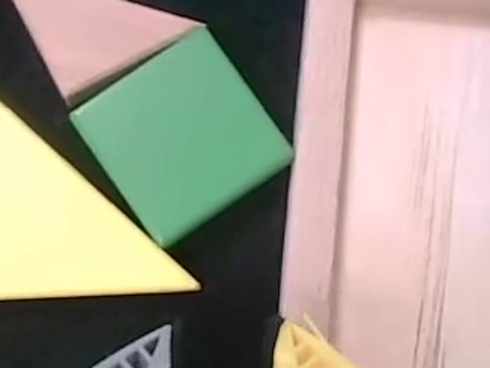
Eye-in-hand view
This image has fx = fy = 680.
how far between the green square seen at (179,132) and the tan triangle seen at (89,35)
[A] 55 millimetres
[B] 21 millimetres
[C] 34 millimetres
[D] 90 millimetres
C
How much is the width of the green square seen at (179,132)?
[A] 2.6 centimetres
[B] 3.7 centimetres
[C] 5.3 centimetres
B
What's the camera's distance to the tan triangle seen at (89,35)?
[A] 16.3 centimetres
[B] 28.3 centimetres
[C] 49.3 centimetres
A
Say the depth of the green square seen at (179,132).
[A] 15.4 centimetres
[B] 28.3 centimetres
A
